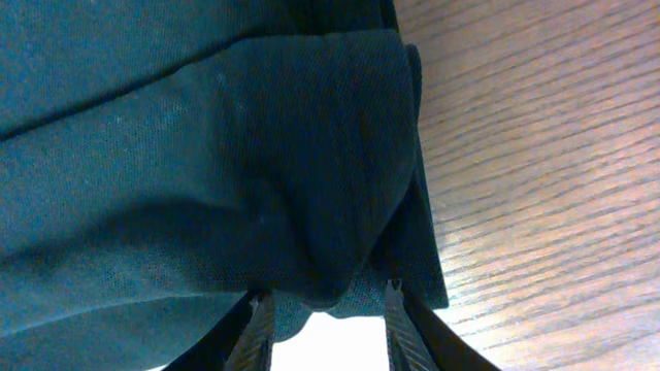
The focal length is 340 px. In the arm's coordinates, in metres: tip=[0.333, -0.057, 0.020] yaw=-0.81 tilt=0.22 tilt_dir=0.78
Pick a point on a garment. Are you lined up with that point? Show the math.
Garment: at (308, 206)
Going straight down, the gripper lands at: (326, 292)
Gap right in the image ~ -0.006 m
Gap up in the image ~ 0.027 m
Image right, in the arm's axes = (cos(yaw), sin(yaw)) = (cos(-0.81), sin(-0.81)) = (0.689, -0.724)
Image up, in the arm's axes = (-sin(yaw), cos(yaw)) = (0.724, 0.689)
Move = gap right * image right + gap up * image up = -0.006 * (0.689, -0.724) + 0.027 * (0.724, 0.689) = (0.015, 0.023) m
New position = tip + move = (0.333, -0.057) + (0.015, 0.023) = (0.348, -0.034) m
Distance to move = sqrt(0.015**2 + 0.023**2) = 0.027 m
Lined up (within 0.02 m)? 0.027 >= 0.02, so no
